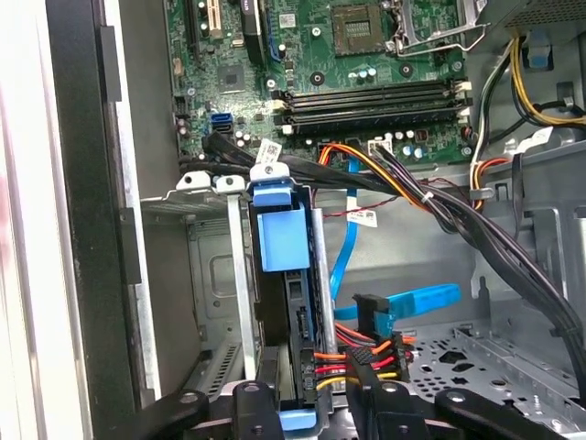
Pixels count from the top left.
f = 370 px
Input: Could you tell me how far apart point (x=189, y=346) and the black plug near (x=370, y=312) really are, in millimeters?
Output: 153 millimeters or so.
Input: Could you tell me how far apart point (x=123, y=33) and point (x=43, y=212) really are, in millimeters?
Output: 231 millimeters or so.
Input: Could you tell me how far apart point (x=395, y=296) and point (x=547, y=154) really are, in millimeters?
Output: 125 millimeters or so.
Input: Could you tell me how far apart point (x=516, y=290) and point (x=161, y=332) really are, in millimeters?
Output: 203 millimeters or so.
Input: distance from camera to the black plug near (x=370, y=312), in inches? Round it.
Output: I'd say 7 inches.
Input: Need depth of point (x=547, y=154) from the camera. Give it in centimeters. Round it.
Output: Close to 21 centimeters.
